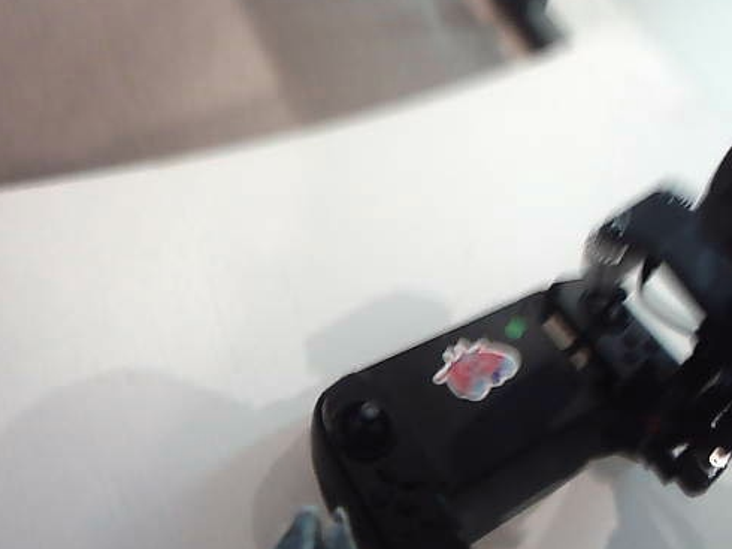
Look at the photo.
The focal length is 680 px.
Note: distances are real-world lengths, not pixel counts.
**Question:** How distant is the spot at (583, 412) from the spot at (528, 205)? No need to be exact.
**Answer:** Approximately 17 centimetres.

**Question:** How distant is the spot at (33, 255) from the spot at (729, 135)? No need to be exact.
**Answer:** Approximately 57 centimetres.

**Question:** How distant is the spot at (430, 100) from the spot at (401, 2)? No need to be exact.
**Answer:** Approximately 142 centimetres.

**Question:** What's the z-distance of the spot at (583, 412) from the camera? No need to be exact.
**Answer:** It's roughly 38 centimetres from the lens.

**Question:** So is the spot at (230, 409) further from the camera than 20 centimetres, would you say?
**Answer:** yes

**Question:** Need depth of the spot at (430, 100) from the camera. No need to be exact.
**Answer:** Around 53 centimetres.

